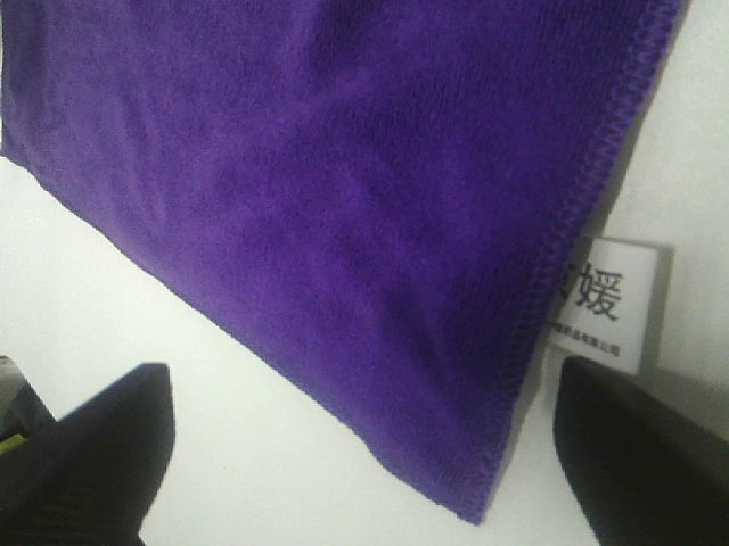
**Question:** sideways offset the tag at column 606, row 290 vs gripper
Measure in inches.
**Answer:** 2 in right

